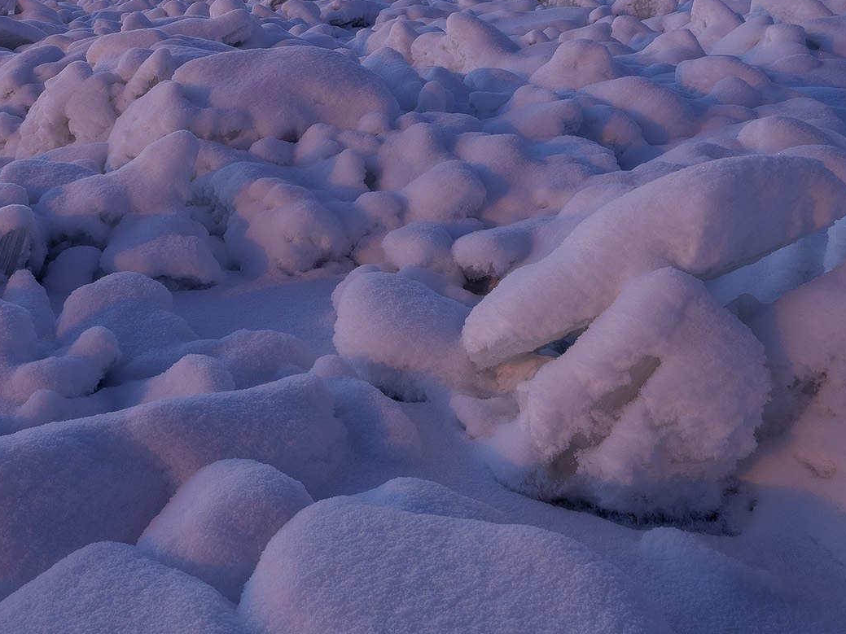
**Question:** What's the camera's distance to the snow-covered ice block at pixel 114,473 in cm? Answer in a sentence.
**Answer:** That's 239 cm.

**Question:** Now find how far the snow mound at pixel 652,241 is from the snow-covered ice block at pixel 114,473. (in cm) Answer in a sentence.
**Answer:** I'd say 161 cm.

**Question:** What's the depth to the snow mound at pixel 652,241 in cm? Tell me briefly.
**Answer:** 266 cm.

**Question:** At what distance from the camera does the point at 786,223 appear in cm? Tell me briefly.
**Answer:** Estimated at 266 cm.

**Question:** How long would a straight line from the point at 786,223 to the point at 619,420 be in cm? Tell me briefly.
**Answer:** 75 cm

